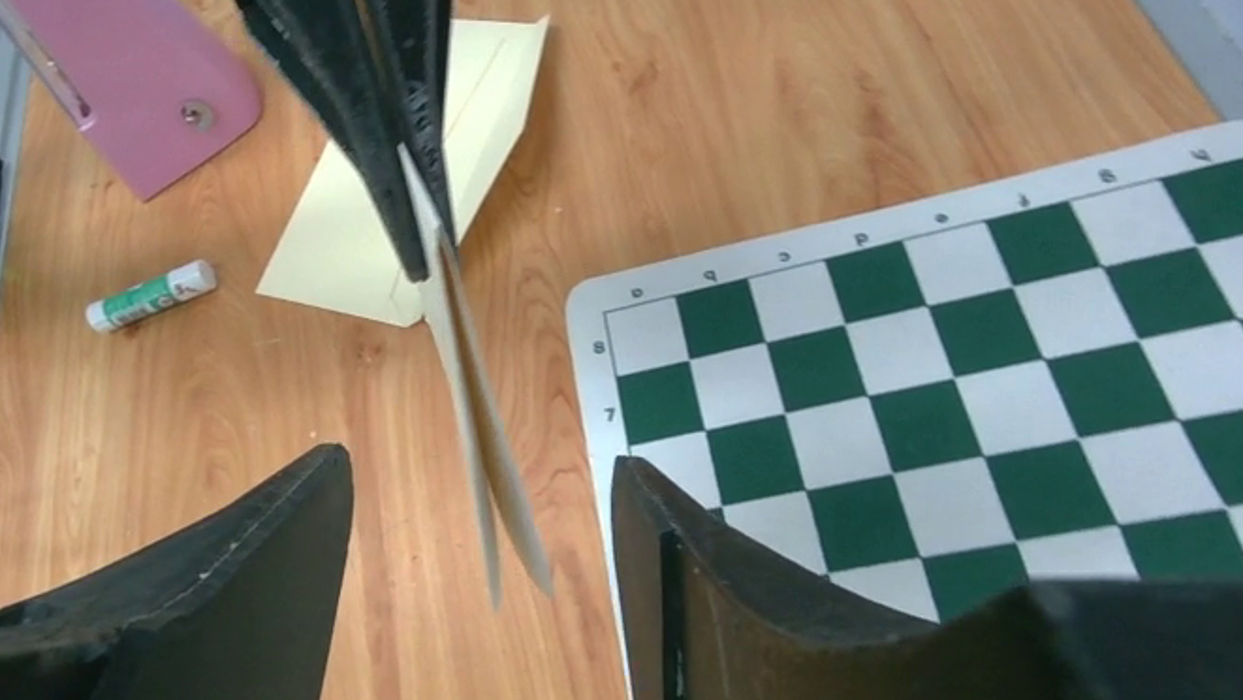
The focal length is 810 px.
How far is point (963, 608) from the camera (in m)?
0.322
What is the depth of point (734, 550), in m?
0.095
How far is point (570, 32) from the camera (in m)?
0.506
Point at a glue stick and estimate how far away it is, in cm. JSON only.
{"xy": [183, 285], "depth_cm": 49.4}
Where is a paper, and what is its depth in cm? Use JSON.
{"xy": [333, 270], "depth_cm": 48.5}
